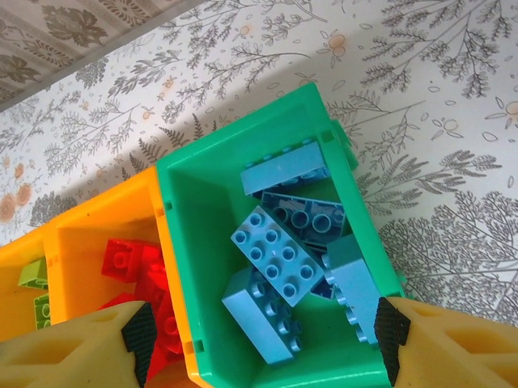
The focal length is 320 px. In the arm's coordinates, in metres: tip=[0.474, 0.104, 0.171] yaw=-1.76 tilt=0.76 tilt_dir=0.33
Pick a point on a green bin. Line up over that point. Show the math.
Green bin: at (210, 153)
Where the gripper would land: (337, 286)
Error right in the picture ≈ -0.073 m
Error up in the picture ≈ 0.085 m
Picture right, in the arm's axes = (cos(yaw), sin(yaw)) = (cos(-1.76), sin(-1.76)) = (-0.188, -0.982)
Picture up, in the arm's axes = (-sin(yaw), cos(yaw)) = (0.982, -0.188)
Move = error right × picture right + error up × picture up = -0.073 × (-0.188, -0.982) + 0.085 × (0.982, -0.188) = (0.097, 0.056) m
New position = tip + move = (0.474, 0.104) + (0.097, 0.056) = (0.571, 0.160) m
Distance to move = √(0.097² + 0.056²) = 0.112 m
Lined up to begin with (within 0.02 m)? 0.112 ≥ 0.02, so no
